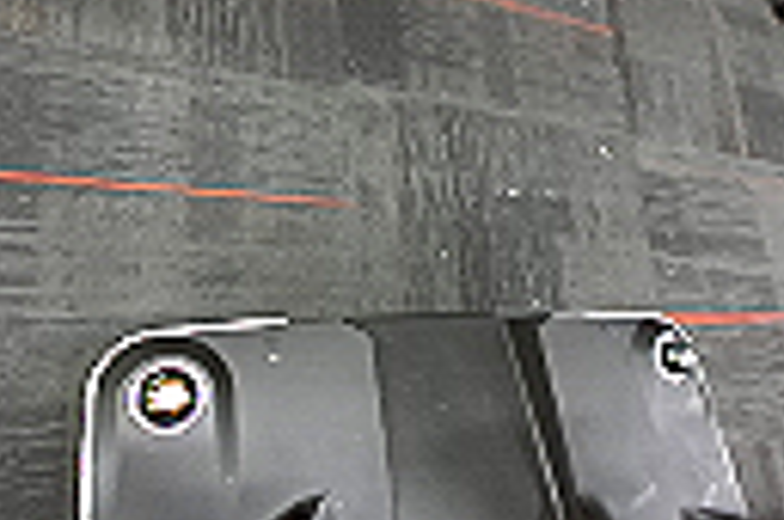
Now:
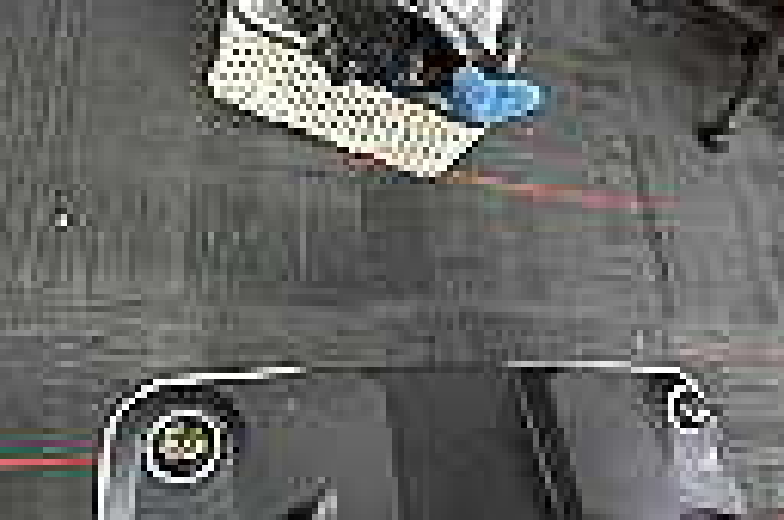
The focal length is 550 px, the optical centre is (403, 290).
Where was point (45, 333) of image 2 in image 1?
[39, 69]
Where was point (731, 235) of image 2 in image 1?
[700, 70]
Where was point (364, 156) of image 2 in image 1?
out of view
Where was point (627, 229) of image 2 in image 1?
[597, 51]
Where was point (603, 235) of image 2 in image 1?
[572, 54]
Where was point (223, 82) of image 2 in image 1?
out of view
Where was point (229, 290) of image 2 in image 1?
[210, 55]
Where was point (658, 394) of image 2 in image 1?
moved
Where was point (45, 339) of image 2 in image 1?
[39, 74]
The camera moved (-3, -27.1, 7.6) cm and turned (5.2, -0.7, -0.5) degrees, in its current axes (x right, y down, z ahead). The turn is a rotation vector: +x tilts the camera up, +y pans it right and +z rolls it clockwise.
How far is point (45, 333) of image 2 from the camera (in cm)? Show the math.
In image 1: (39, 69)
Lens distortion: small
With the camera's turn undone = (39, 69) rotated by (-5.2, 0.7, 0.5) degrees = (61, 124)
Disparity in y = 124 - 333 = -209 px
Pixels from centre = 124 - 290 = -166 px
Depth = (focal length * move down - pixels from centre * move ahead) / disparity = (550 * (-27.1) - (-166) * 7.6) / (-209) = (-14905 - (-1261.6)) / (-209) = -13643.4 / (-209) = 65.3 cm
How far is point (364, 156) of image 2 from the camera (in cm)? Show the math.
In image 1: out of view, so can't triangulate
Depth by eye ≈ 90.4 cm
